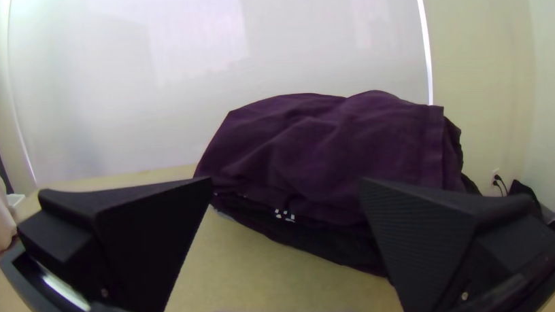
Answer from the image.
(1) Please determine how far apart the point at (90, 134) and the point at (402, 176) are. (in inches)
Solution: 36.3
(2) depth from camera for the point at (196, 279)
(in inches)
Solution: 9.2
(3) Tell me how far into the scene the point at (430, 98) sits, measured from the camera. (in inches)
Solution: 26.4
(4) distance from camera to the point at (451, 61), in inches?
Solution: 23.9
(5) Taking the point at (402, 176) as the closer one, how much farther is the point at (411, 37), in inches?
Solution: 16.9
